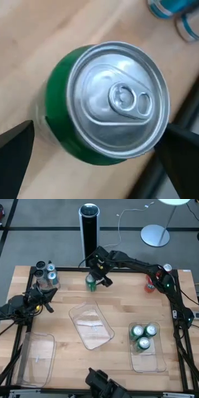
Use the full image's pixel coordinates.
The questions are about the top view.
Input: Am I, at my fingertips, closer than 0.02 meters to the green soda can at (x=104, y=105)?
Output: No
